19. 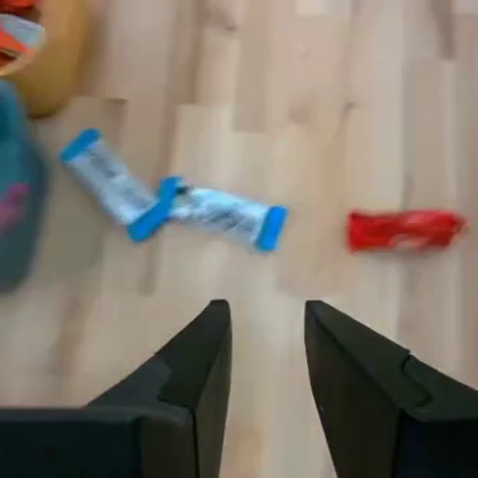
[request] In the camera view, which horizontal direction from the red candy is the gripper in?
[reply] left
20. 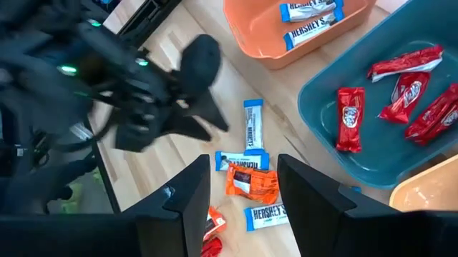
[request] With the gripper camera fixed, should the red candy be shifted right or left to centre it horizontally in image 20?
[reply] left
